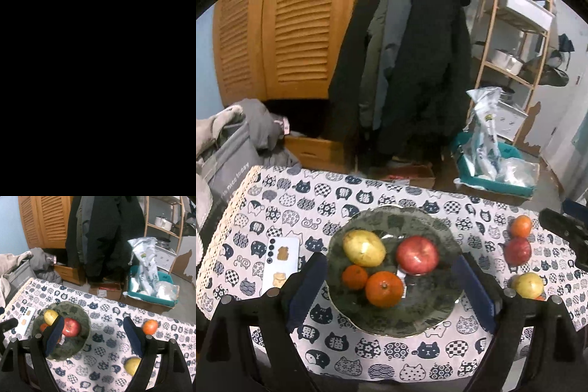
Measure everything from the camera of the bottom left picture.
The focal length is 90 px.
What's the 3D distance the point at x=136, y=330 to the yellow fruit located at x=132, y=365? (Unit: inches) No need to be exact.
about 9 in

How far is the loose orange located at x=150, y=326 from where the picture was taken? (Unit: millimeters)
about 286 mm

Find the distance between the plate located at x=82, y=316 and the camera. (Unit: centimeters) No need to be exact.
about 37 cm

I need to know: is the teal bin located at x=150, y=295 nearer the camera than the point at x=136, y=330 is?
no

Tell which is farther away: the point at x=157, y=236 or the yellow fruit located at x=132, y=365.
the point at x=157, y=236

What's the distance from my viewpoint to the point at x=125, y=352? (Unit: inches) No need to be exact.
about 11 in

